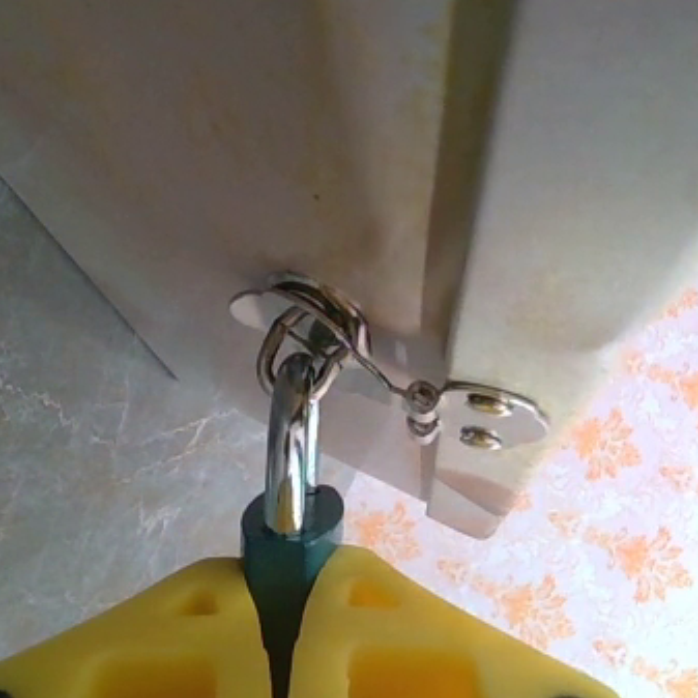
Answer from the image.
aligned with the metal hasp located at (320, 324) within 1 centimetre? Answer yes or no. no
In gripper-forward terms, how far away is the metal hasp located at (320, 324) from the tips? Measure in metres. Estimated 0.016 metres.
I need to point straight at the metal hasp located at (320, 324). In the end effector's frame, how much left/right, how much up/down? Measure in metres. It's 0.005 metres to the right and 0.028 metres up.
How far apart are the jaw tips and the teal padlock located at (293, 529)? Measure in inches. My estimate: 0.5 inches.
